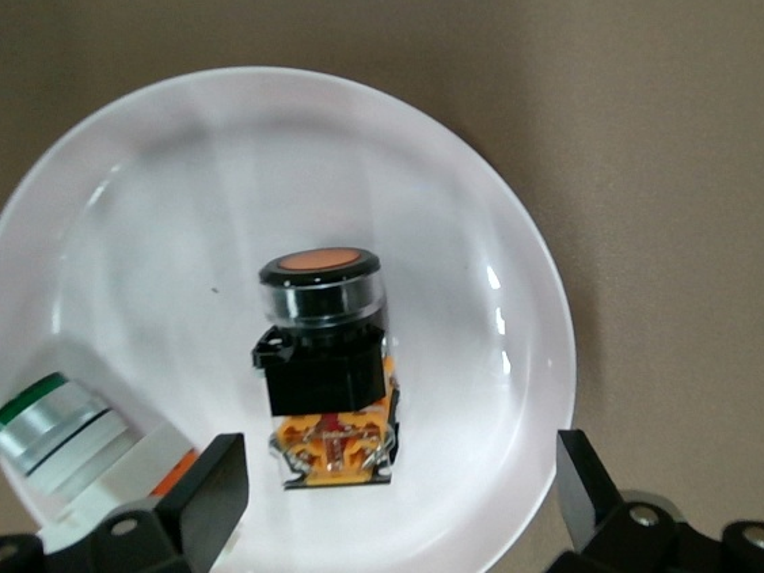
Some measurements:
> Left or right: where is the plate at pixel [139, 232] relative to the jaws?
Easy: left.
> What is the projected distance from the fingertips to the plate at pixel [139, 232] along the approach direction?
1.0 centimeters or so.
